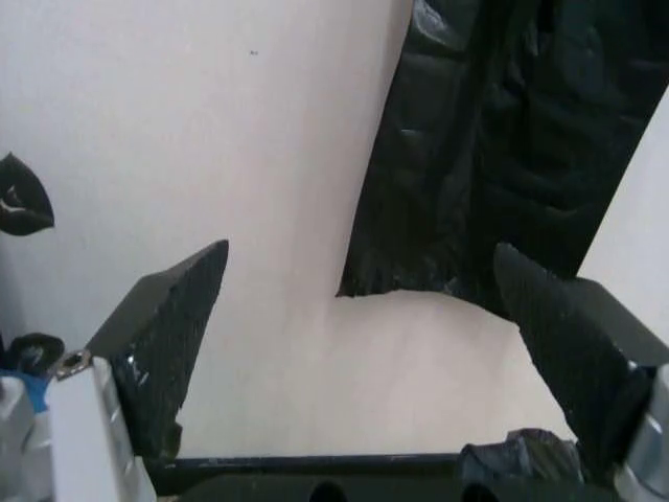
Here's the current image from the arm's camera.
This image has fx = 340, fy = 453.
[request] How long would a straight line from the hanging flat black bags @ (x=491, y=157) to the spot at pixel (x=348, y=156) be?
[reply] 171 mm.
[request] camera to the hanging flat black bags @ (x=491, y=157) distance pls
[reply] 403 mm.
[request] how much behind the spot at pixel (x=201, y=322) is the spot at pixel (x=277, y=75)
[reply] 249 mm.
